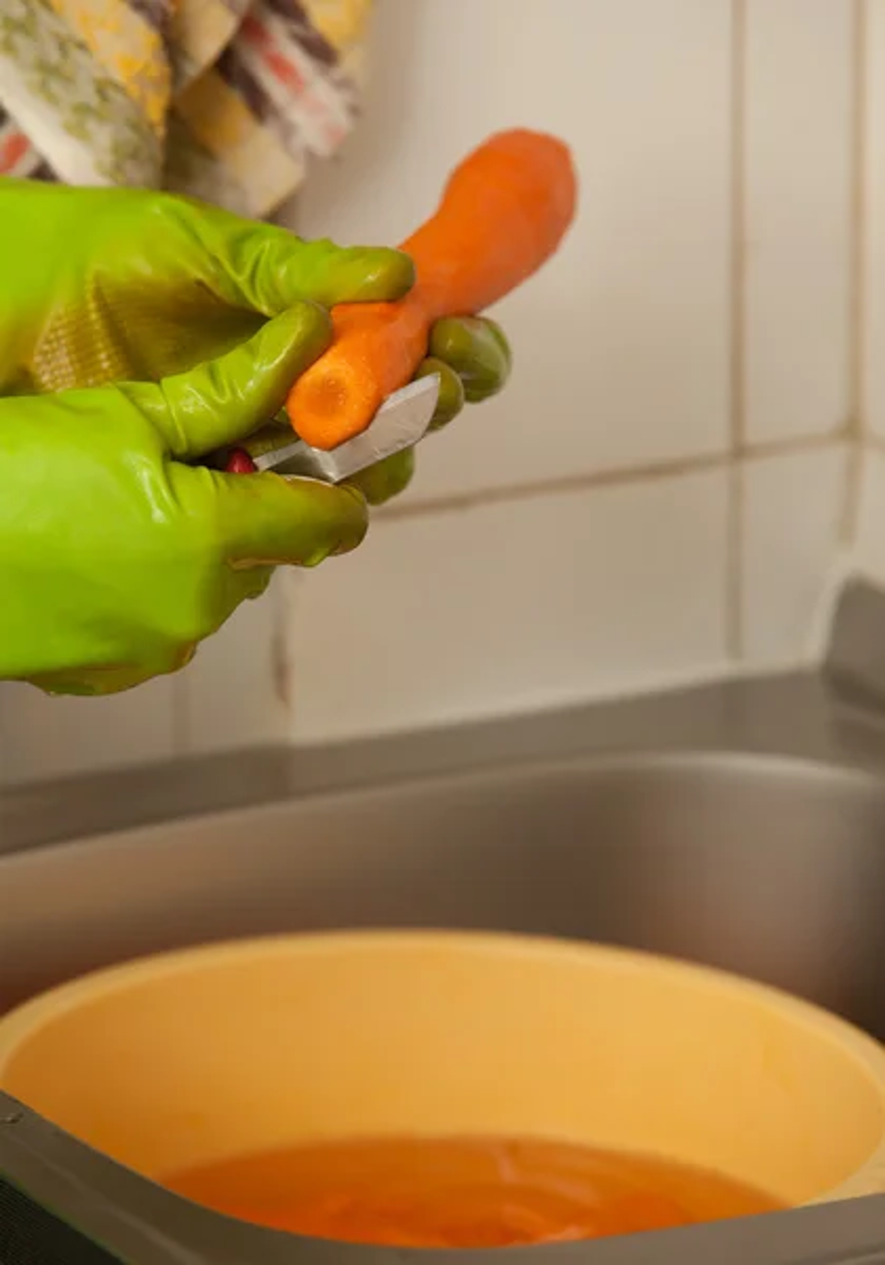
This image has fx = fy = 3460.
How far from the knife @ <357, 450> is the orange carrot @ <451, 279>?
97 mm

